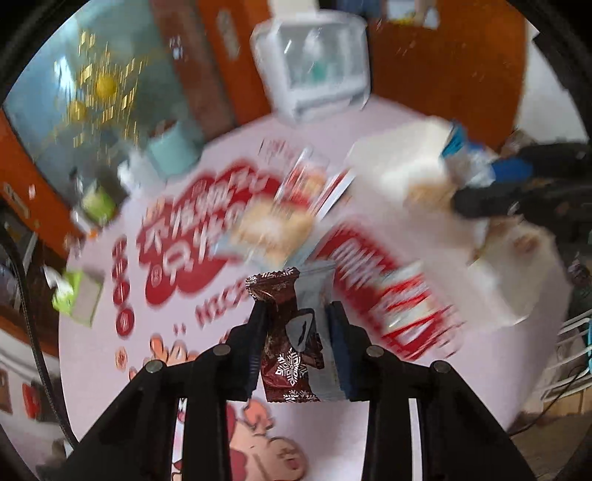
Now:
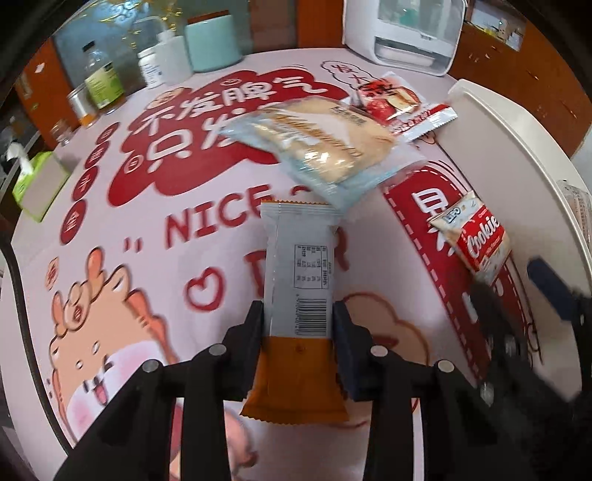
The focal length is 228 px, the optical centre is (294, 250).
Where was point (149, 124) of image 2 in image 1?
[153, 238]
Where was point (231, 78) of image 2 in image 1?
[198, 183]
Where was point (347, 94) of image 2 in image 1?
[281, 182]
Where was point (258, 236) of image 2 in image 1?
[248, 308]
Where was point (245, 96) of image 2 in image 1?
[214, 202]
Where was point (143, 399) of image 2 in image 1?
on the gripper
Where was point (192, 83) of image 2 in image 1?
[169, 192]
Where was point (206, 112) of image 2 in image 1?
[191, 224]
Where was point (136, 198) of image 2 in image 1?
[169, 299]
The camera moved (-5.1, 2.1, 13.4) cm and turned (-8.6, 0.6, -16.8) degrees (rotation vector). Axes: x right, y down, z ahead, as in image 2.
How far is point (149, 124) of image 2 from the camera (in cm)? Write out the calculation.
In image 1: (153, 238)
Lens distortion: too large to triangulate
Depth by eye ~ 24.5 cm
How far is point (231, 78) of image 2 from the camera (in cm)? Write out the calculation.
In image 1: (198, 183)
Lens distortion: too large to triangulate
Depth by eye ~ 29.8 cm
